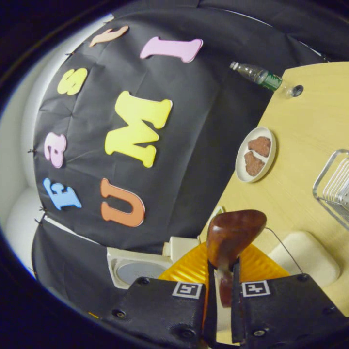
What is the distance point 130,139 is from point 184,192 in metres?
0.409

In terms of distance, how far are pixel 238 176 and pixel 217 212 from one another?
0.770 ft

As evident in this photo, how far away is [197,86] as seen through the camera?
570 millimetres

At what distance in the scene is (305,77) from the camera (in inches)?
9.63

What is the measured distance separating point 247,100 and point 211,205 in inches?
24.36

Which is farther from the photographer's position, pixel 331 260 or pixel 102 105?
pixel 102 105

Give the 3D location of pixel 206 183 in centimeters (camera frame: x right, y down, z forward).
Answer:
(15.7, 5.0, 74.9)

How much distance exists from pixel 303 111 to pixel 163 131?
56.9 centimetres

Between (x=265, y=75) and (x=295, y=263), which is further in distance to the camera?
(x=265, y=75)

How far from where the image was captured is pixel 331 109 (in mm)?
168

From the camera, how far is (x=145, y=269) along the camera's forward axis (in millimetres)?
404

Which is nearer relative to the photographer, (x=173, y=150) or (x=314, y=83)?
(x=314, y=83)

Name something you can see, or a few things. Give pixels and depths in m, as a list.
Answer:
- wooden spoon (231, 235): 0.071 m

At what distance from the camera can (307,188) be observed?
0.727ft

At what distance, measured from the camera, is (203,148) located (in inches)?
26.85

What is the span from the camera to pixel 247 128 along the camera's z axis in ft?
1.989

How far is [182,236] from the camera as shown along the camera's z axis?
908mm

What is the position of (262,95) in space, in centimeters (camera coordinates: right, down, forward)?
(35.7, -41.4, 52.8)
